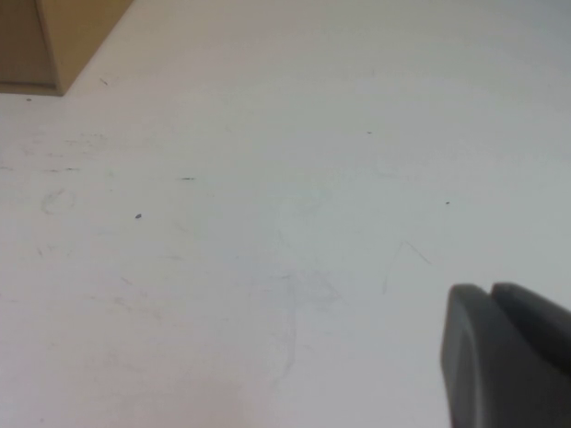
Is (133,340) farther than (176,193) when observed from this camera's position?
No

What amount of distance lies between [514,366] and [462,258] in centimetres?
24.5

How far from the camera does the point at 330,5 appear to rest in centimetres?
61.3

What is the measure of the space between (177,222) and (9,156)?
142 mm

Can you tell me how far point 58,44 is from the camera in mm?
429

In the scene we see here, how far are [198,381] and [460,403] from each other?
168 millimetres

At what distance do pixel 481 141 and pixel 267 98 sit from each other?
0.167 meters

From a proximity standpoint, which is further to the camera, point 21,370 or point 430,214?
point 430,214

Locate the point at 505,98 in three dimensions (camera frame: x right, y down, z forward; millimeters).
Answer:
(177, -93, 458)

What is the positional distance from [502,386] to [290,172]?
12.05 inches

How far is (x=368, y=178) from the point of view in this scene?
374 mm

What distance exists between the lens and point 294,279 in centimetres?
30.2

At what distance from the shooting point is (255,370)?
25.8 cm

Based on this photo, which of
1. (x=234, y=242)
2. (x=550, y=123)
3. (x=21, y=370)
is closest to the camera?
(x=21, y=370)

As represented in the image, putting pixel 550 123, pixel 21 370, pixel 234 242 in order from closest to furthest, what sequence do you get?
1. pixel 21 370
2. pixel 234 242
3. pixel 550 123

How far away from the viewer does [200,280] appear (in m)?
0.300

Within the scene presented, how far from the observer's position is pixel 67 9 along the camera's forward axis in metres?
0.441

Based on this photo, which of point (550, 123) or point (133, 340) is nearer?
point (133, 340)

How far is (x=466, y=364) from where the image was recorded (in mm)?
103

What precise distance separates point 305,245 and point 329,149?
0.334 feet

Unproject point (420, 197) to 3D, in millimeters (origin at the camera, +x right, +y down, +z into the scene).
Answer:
(86, -11, 359)

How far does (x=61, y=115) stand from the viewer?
1.402 feet

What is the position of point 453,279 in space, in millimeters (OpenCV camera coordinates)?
(91, 36, 305)
